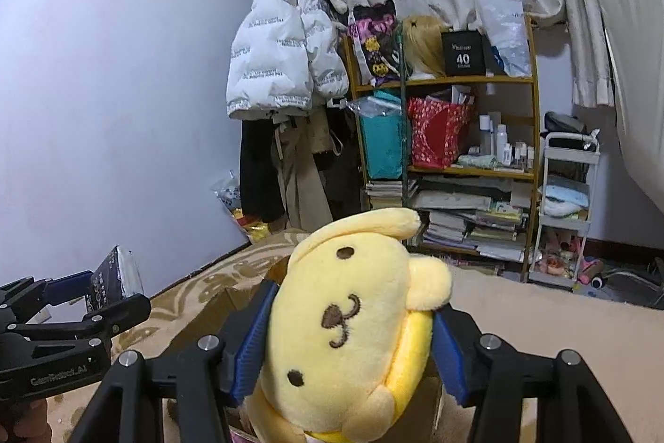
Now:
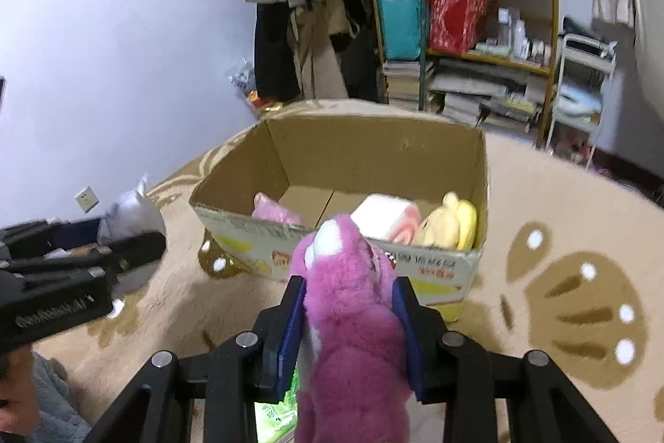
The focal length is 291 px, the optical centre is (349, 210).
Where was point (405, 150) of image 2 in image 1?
hidden
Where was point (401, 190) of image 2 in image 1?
hidden
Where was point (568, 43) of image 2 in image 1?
[551, 141]
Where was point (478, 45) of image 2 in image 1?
[460, 157]
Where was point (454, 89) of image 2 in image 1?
[438, 205]
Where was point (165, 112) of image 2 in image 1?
[151, 221]
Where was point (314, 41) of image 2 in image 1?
[297, 160]
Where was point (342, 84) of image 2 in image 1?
[326, 206]
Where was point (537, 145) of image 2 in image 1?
[526, 250]
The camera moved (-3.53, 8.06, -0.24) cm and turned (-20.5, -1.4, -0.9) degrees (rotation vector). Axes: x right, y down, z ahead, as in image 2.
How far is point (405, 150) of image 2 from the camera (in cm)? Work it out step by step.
In image 1: hidden, so can't triangulate
Depth by eye ≈ 29.0 cm
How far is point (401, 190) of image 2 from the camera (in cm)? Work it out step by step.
In image 1: hidden, so can't triangulate
Depth by eye ≈ 33.2 cm
